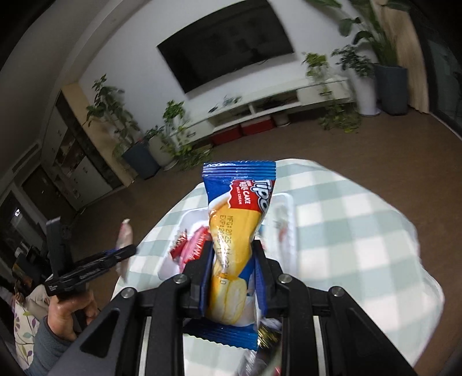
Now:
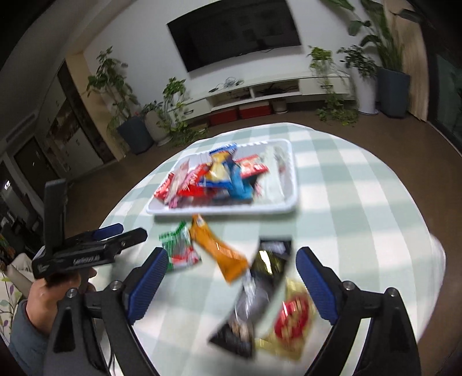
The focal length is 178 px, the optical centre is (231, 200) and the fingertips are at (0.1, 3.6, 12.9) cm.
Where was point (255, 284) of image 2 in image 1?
[255, 355]
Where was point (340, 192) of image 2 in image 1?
[340, 256]
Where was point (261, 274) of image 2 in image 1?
[260, 347]
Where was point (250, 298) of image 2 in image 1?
[250, 365]
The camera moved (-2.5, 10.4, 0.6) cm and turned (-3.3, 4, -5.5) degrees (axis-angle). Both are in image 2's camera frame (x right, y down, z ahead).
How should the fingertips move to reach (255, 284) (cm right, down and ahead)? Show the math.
Match in image 1: (255, 355)
Lens distortion: too large to triangulate
Depth by eye ≈ 16.5 cm
Right of the camera ≈ 2.5 cm
Down from the camera ≈ 8.6 cm
From the fingertips = (right, down, depth) − fingertips = (2.5, 8.6, 16.5) − (0.1, 3.6, 12.9) = (2.4, 5.0, 3.6) cm
Between the fingers? no
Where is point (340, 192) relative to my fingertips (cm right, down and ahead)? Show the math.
Match in image 1: (340, 256)
Lens distortion: too large to triangulate
Depth by eye ≈ 24.3 cm
Right of the camera ≈ 17.2 cm
Down from the camera ≈ -1.3 cm
From the fingertips = (right, down, depth) − fingertips = (17.2, -1.3, 24.3) − (0.1, 3.6, 12.9) = (17.1, -4.9, 11.4) cm
Between the fingers? no
